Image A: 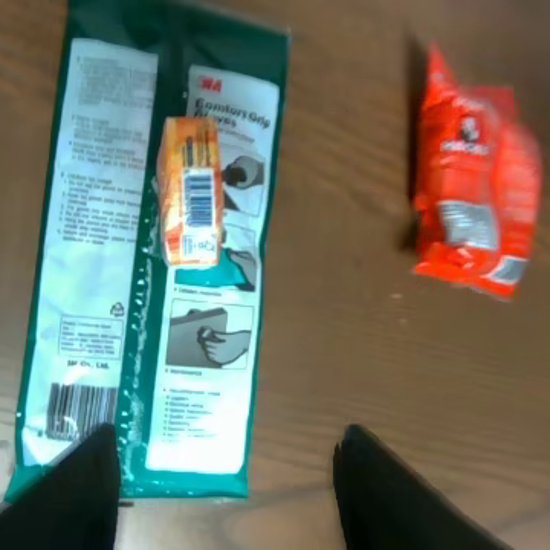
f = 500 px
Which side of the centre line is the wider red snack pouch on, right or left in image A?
right
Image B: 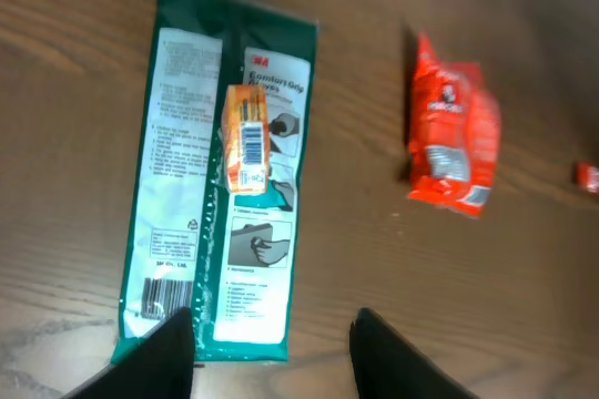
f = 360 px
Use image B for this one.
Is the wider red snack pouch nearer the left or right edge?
right
